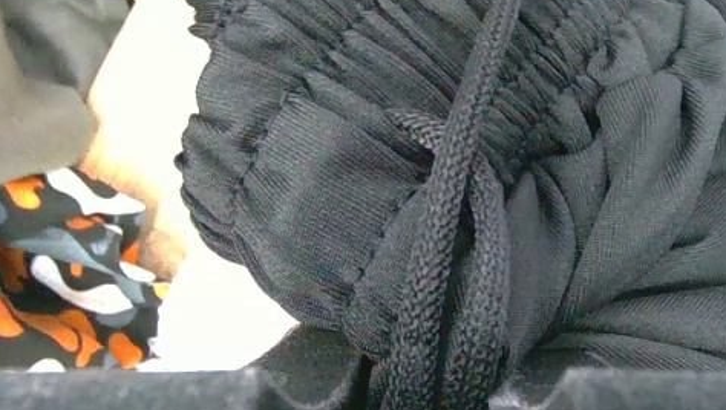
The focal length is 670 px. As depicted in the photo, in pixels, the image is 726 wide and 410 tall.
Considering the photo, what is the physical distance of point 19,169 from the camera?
0.277 metres

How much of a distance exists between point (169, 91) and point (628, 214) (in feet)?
0.884

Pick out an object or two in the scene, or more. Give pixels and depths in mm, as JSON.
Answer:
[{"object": "black shorts", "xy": [575, 113], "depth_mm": 107}]

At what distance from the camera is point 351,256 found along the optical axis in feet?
0.323

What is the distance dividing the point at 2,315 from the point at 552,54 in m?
0.267

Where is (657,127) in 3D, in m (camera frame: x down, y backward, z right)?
(-0.013, -0.107, 0.050)

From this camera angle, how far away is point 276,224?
0.101m

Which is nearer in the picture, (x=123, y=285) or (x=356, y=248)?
(x=356, y=248)

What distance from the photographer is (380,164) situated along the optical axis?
10.0cm

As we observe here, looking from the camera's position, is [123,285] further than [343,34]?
Yes

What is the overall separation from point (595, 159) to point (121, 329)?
0.331m

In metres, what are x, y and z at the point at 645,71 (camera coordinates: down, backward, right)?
(-0.023, -0.109, 0.049)

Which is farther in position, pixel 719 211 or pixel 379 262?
pixel 719 211

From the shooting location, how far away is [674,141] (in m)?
0.109

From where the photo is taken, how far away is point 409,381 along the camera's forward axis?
0.075 metres

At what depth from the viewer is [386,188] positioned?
100 mm

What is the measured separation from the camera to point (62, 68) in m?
0.344

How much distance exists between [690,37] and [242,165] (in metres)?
0.081
